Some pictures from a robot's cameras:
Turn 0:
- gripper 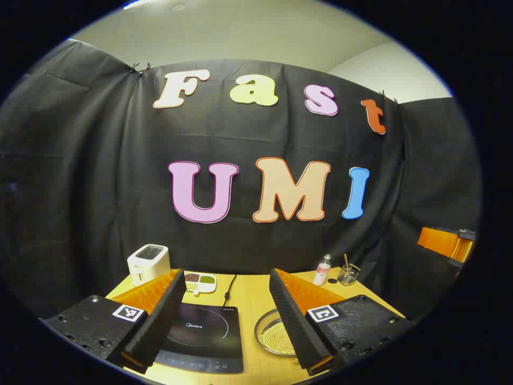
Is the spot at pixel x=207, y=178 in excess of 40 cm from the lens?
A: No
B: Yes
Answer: B
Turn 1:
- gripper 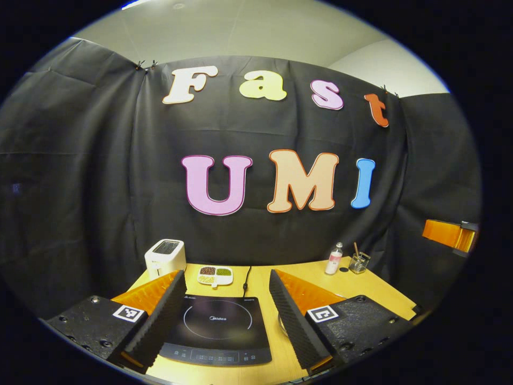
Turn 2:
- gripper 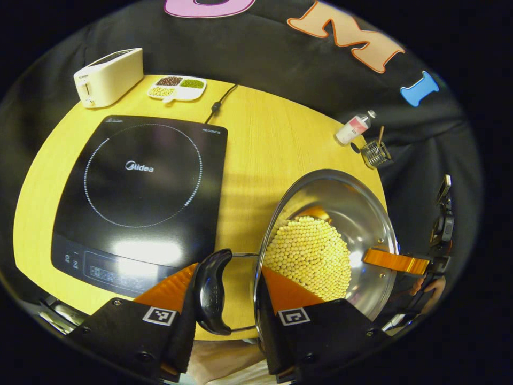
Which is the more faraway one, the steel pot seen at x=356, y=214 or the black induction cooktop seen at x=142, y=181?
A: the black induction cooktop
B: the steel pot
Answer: B
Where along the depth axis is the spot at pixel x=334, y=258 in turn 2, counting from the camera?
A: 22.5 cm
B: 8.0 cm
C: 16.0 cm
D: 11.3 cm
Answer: A
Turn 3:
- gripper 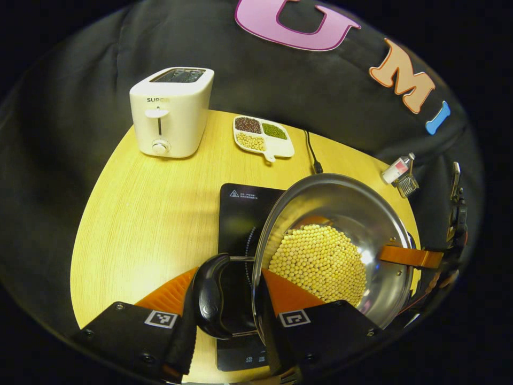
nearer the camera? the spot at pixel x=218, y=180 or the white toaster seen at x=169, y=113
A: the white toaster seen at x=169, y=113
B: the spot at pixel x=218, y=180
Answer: A
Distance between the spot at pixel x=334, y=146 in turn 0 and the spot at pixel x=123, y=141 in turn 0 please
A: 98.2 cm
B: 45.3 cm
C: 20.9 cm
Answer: A
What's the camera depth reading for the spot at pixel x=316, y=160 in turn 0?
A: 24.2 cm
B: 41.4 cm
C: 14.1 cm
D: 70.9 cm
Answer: D
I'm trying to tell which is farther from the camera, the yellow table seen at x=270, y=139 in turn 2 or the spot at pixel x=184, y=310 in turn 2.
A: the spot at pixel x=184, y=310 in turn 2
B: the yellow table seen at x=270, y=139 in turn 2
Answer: B
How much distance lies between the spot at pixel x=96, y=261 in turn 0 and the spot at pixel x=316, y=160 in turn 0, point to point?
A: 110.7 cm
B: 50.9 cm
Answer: A
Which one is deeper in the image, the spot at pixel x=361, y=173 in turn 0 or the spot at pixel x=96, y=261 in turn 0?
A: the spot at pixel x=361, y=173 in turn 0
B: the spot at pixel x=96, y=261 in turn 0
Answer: A
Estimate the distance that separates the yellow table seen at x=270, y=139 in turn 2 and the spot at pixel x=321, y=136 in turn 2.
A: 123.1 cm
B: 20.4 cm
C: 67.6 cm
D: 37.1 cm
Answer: B
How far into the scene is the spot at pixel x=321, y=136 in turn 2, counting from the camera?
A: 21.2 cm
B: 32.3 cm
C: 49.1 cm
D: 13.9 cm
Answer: C
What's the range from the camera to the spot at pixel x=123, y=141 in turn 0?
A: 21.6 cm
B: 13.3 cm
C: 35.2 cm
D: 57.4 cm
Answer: D
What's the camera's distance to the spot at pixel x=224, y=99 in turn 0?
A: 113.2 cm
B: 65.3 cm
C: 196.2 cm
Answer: B
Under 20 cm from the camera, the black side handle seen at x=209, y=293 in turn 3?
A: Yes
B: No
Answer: A
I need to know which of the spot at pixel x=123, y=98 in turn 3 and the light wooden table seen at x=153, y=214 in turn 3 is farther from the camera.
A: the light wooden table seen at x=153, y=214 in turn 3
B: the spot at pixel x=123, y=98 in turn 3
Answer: B
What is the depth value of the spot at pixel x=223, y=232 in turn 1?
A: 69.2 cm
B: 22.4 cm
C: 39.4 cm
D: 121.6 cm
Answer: A
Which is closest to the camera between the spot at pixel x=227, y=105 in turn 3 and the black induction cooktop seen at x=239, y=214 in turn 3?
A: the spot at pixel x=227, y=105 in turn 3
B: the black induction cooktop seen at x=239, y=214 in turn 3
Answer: B
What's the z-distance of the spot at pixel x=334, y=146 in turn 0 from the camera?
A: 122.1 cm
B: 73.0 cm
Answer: B
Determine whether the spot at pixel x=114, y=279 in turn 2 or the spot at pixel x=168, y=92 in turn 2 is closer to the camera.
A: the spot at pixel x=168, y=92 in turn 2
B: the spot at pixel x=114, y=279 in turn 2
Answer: B
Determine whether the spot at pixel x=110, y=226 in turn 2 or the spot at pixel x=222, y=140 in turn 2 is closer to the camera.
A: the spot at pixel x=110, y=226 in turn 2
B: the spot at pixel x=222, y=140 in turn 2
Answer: A
